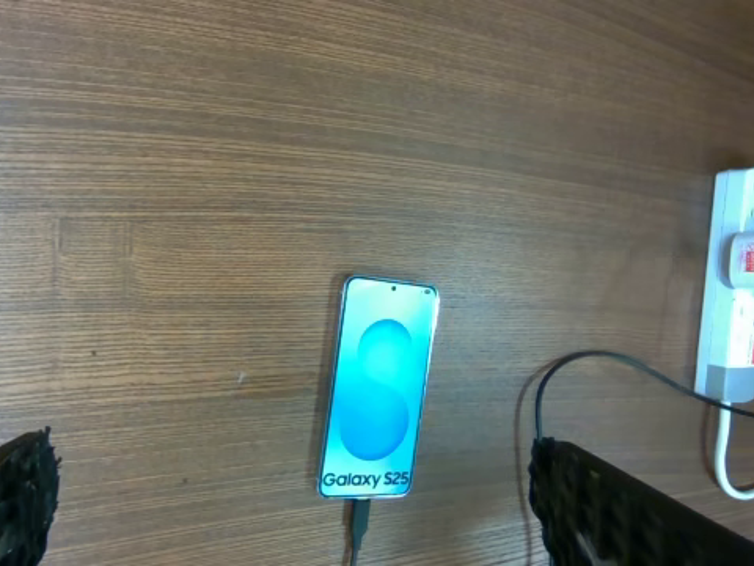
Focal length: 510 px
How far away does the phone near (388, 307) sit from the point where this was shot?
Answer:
The phone near (388, 307) appears at a camera distance of 13.2 in.
